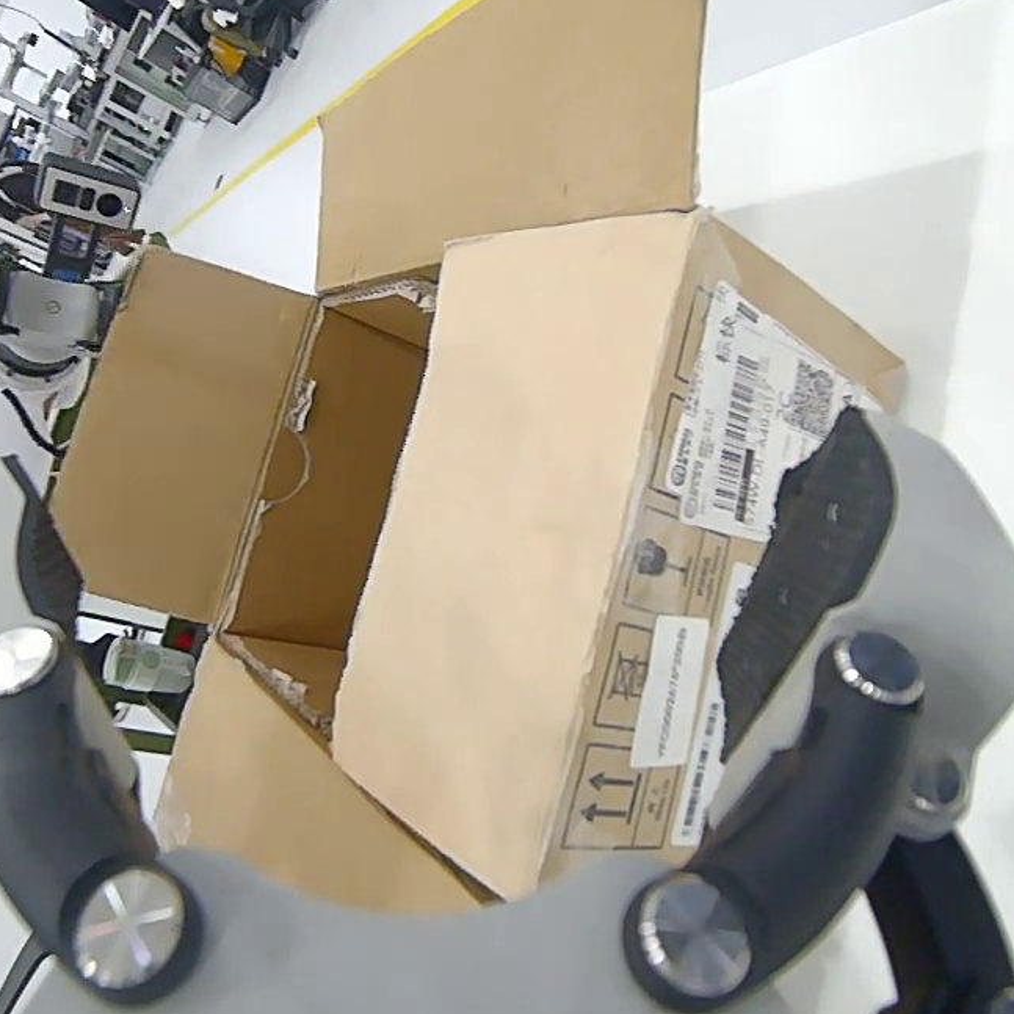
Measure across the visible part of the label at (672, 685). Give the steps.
True span ≈ 5.2 cm
Edge pixels: (658, 767), (684, 616)
Apparent span = √((684 - 658)² + (767 - 616)²) = 153 px
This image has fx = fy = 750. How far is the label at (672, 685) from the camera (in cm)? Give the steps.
Distance = focal length · true span / apparent span = 750 · 5.2 / 153 = 25.5 cm
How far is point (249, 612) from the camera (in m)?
0.471
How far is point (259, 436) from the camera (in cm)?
49.0
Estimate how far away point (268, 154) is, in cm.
371.9
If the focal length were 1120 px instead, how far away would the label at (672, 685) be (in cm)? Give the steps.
Distance = focal length · true span / apparent span = 1120 · 5.2 / 153 = 38.1 cm
